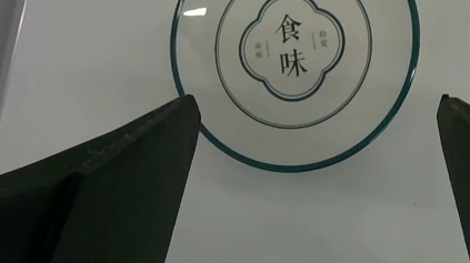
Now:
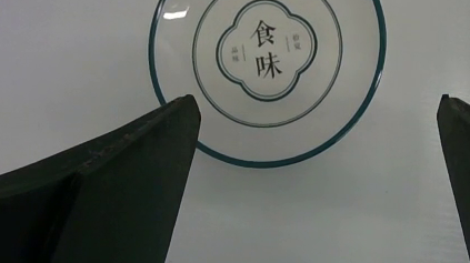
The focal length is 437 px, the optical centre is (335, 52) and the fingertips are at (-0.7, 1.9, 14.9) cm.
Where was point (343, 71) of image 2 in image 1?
[373, 71]
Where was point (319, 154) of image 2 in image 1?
[347, 159]
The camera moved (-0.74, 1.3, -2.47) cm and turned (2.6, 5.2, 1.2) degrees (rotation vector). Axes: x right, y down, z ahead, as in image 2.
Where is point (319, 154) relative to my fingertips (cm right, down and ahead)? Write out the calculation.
In image 1: (347, 159)
Lens distortion: small
Without the rotation = (347, 159) rotated by (-2.6, -5.2, -1.2) degrees = (310, 181)
Shift in y = 181 − 154 = 27 px
Pixels from centre = 181 − 52 = 129 px
Depth = (focal length × move down − pixels from centre × move ahead) / shift = (437 × 1.3 − 129 × (-2.47)) / 27 = (568.1 − (-318.63)) / 27 = 886.73 / 27 = 32.8 cm
Right of the camera = (x − centre x) × depth / focal length = (319 − 335) × 32.8 / 437 = -1.2 cm
Down from the camera = (y − centre y) × depth / focal length = (154 − 52) × 32.8 / 437 = 7.7 cm
From the fingertips = (right, down, depth) − fingertips = (-1.2, 7.7, 32.8) − (-0.7, 1.9, 14.9) = (-0.5, 5.8, 17.9) cm
Between the fingers? no
